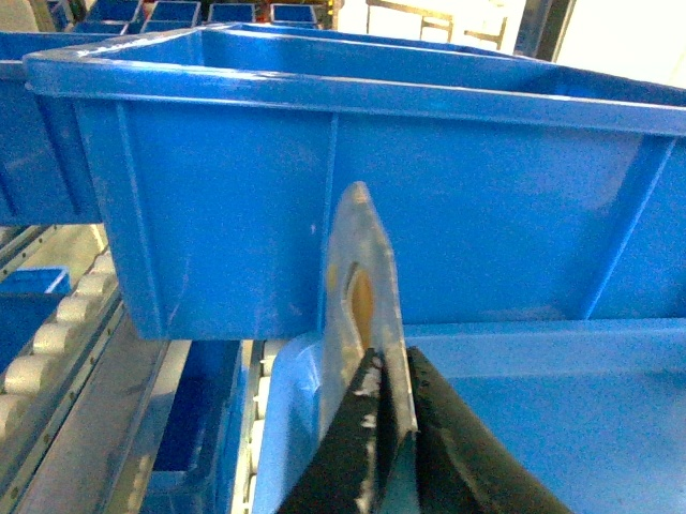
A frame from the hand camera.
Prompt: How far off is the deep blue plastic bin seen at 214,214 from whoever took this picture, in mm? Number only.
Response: 237

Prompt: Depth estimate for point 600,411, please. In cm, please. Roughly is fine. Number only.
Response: 28

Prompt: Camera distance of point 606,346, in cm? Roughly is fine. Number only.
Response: 31

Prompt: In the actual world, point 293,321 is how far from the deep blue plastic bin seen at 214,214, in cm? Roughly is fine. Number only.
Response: 9

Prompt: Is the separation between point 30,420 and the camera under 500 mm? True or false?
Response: true

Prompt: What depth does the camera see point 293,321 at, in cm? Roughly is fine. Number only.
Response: 28

